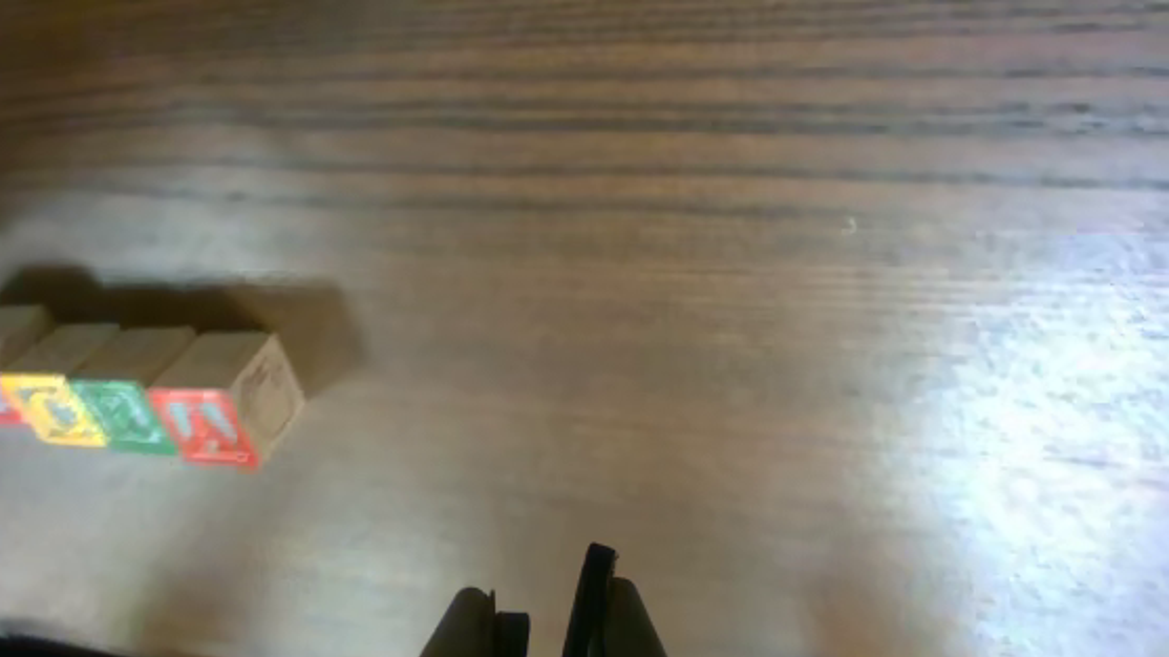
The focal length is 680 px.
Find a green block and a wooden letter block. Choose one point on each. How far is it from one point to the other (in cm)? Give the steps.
Green block: pixel (120, 410), depth ≈ 21.3 cm
Wooden letter block: pixel (32, 378), depth ≈ 21.5 cm
Gap in the image plane ≈ 3.1 cm
Depth gap = 21.5 - 21.3 = 0.2 cm
Straight-line distance = √(gap in the image plane² + depth gap²) = √(3.1² + 0.2²) = 3.1 cm
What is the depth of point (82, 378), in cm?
21.0
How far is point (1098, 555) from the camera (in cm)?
19.0
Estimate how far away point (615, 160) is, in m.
0.156
